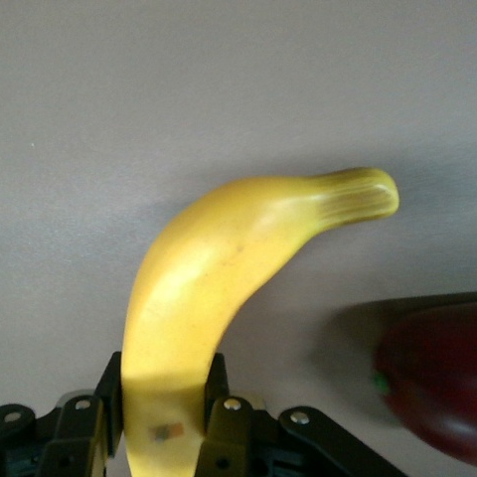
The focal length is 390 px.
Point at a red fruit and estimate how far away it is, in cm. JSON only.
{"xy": [451, 382], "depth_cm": 13.7}
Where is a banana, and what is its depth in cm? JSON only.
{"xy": [228, 288], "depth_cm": 12.5}
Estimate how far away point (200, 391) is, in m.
0.13
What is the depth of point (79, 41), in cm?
19.6
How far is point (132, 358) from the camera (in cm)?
12.7
